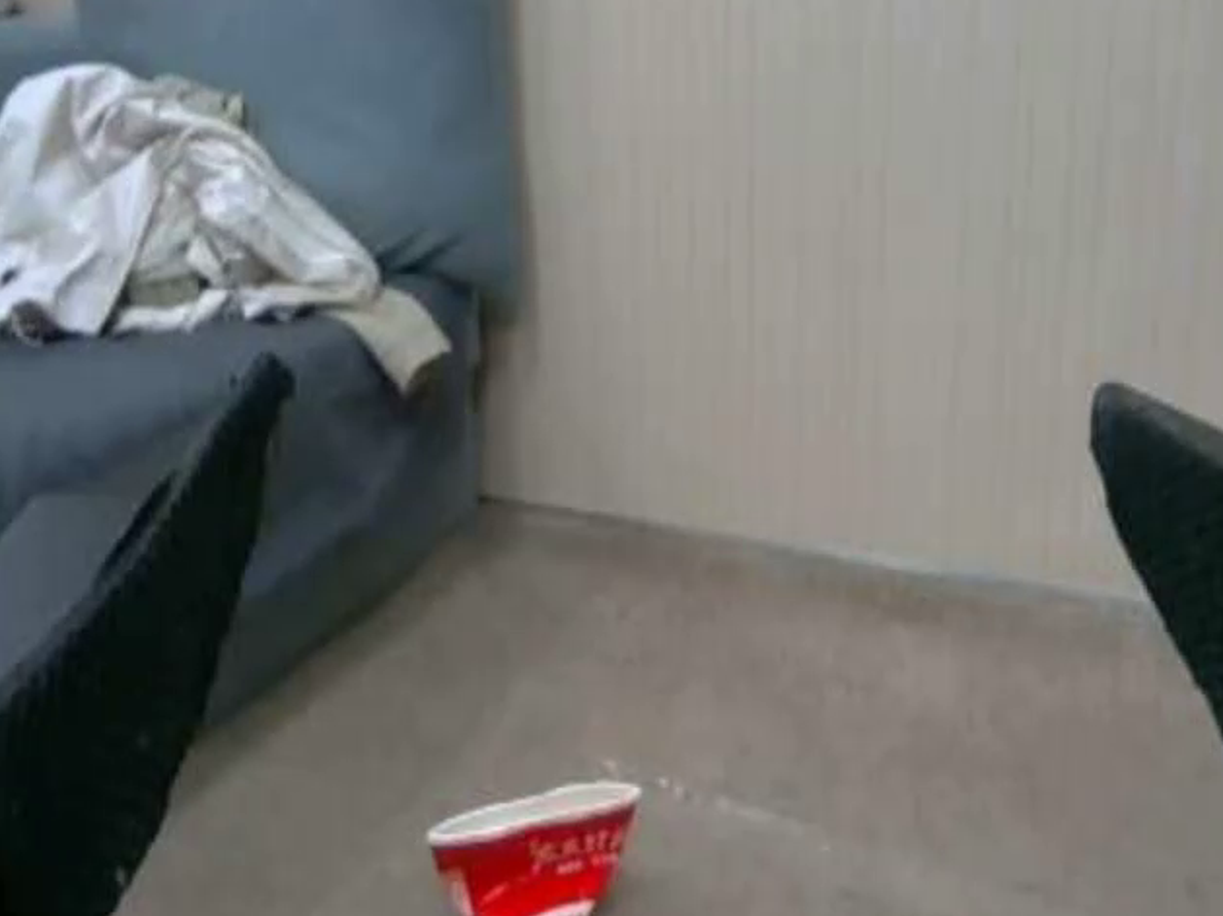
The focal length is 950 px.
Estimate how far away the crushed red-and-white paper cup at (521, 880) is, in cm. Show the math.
Physical span: about 13.0 cm
Edge pixels: (451, 899), (621, 855)
Span in pixels = sqrt((621 - 451)^2 + (899 - 855)^2) = 176 px
Depth = focal length * physical span / span in pixels = 950 * 13.0 / 176 = 70.2 cm
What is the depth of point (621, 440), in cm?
127.0
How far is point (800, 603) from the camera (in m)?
1.10
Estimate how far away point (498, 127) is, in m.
1.18
